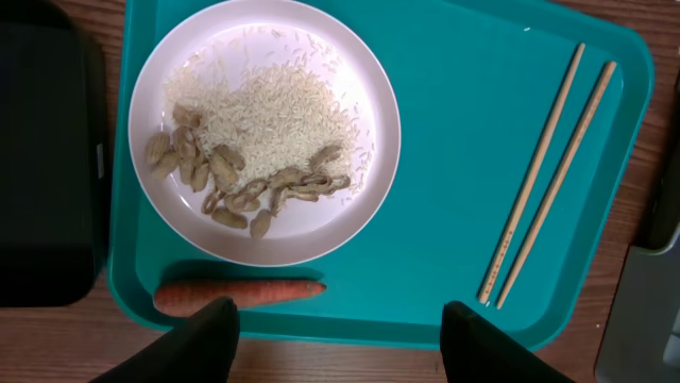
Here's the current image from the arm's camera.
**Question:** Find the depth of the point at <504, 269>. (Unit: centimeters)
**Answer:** ~32.5 centimeters

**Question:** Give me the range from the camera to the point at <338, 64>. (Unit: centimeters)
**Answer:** ~24.8 centimeters

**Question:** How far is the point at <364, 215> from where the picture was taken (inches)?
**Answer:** ~10.5 inches

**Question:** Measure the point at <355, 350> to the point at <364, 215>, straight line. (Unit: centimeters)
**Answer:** ~14.0 centimeters

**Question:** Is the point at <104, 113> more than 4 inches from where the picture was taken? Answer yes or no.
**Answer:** yes

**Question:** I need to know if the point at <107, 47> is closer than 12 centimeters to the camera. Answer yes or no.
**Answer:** no

